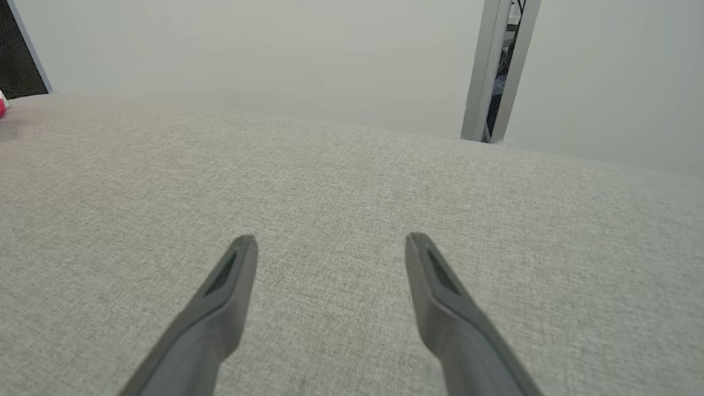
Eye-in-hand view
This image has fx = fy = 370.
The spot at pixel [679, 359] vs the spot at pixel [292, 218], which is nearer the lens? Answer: spot at pixel [679, 359]
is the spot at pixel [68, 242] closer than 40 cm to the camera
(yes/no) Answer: yes
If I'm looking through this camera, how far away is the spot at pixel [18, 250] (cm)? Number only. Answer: 18.3
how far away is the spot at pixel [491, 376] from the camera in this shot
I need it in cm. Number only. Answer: 6.7
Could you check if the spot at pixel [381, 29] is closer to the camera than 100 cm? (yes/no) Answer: yes
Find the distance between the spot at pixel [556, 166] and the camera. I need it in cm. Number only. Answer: 28.9
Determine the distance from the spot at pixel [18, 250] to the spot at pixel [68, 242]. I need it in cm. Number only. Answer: 2.7
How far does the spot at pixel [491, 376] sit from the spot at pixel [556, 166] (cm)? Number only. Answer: 26.3
